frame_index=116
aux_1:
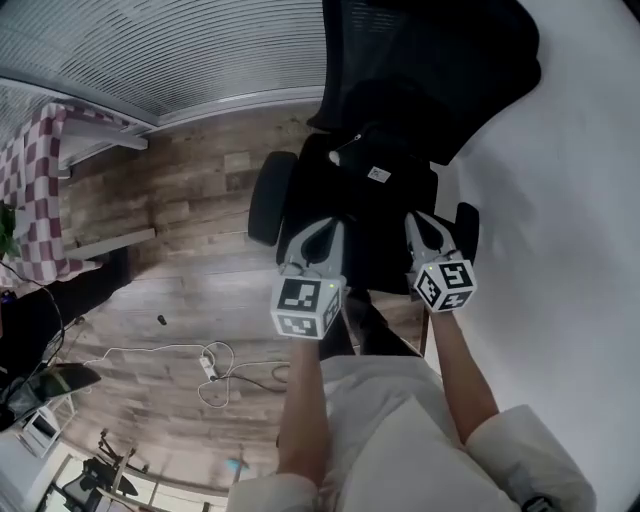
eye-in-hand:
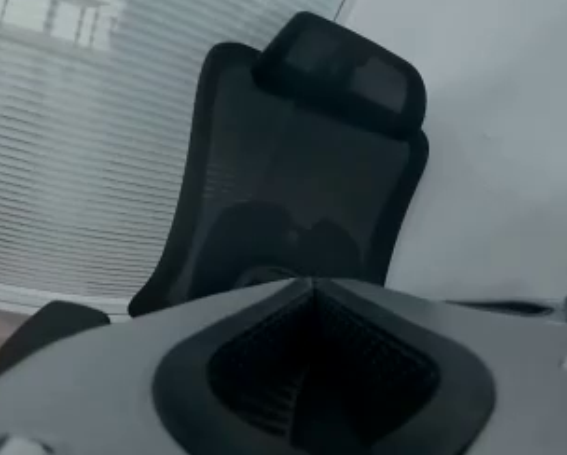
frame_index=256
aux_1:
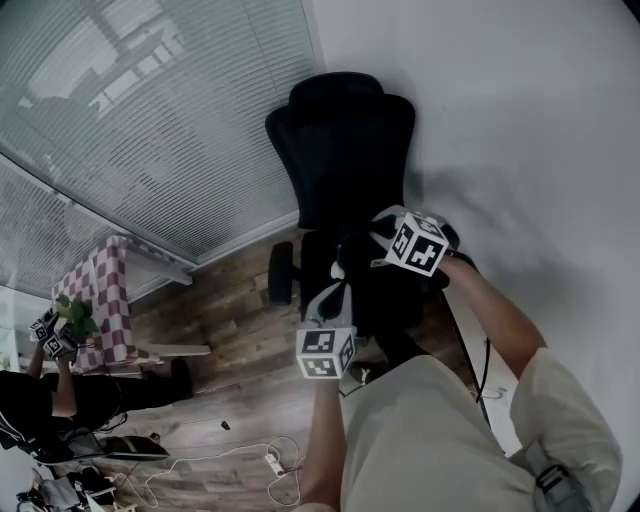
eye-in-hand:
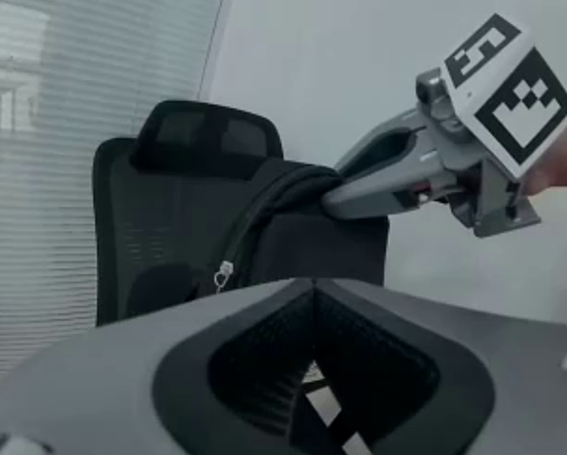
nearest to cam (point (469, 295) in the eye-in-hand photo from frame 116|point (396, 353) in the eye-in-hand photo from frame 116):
point (396, 353) in the eye-in-hand photo from frame 116
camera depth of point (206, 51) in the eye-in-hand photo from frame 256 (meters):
0.64
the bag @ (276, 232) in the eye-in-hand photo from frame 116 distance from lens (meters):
0.53
